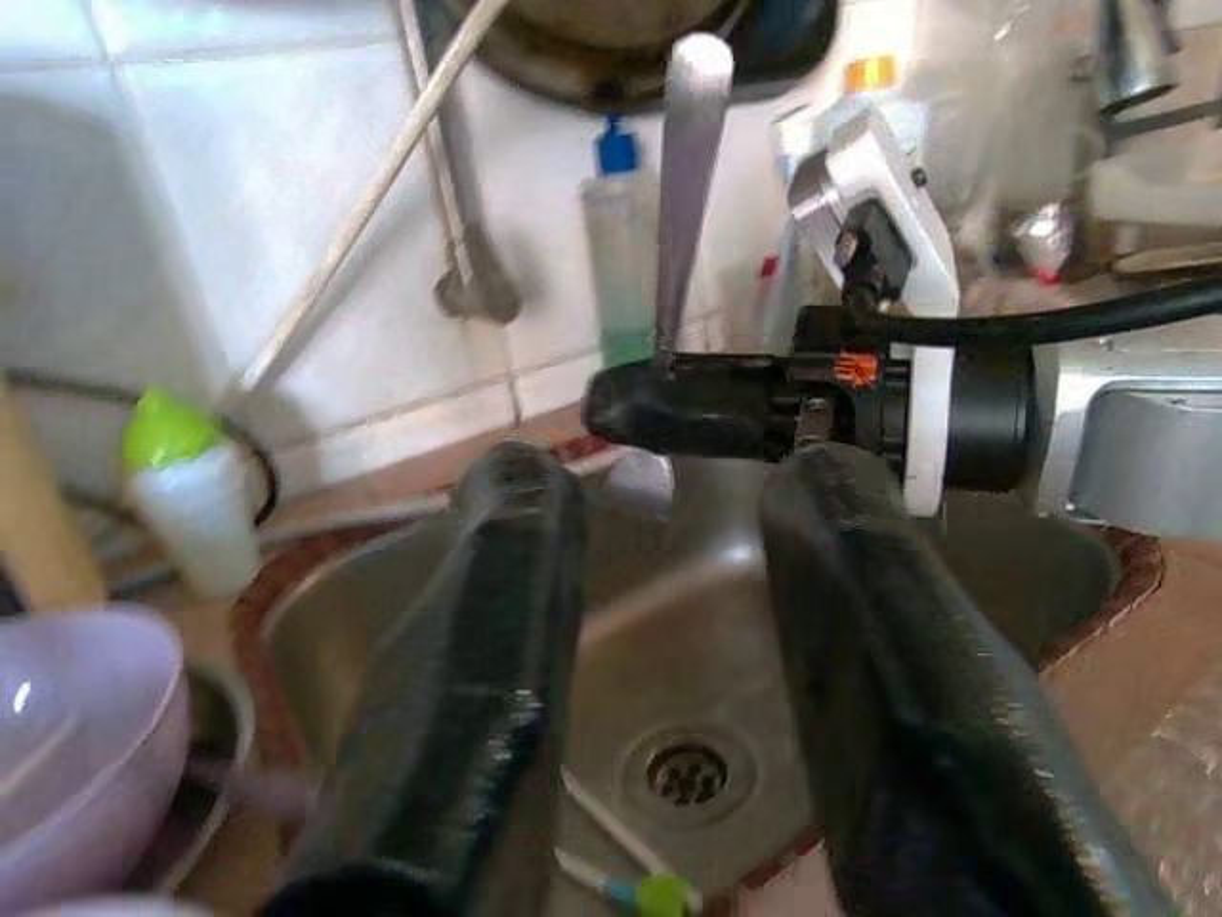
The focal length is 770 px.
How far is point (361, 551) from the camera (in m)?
0.48
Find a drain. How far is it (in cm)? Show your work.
Position in the image: (684, 774)
Edges: (621, 776), (755, 776)
Span in pixels = 755 − 621 = 134 px
Actual span ≈ 8.4 cm
Distance = focal length × actual span / span in pixels = 770 × 8.4 / 134 = 48.3 cm
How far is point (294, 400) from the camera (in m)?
0.52
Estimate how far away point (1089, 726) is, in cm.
26.9
